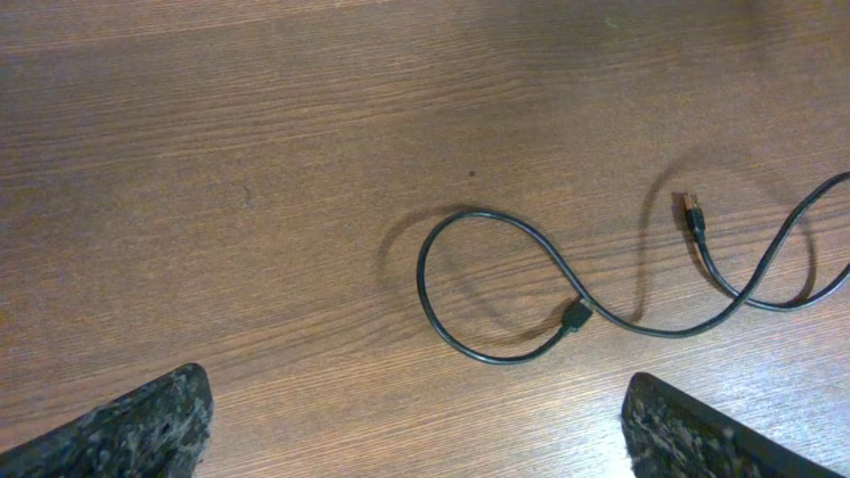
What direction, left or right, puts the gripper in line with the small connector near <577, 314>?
right
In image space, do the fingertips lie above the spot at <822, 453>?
yes
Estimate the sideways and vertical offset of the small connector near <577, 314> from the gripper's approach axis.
right: 11.7 centimetres, then down: 12.5 centimetres
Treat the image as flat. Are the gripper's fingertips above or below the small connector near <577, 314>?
below
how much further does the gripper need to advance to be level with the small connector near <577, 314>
approx. 20.2 centimetres
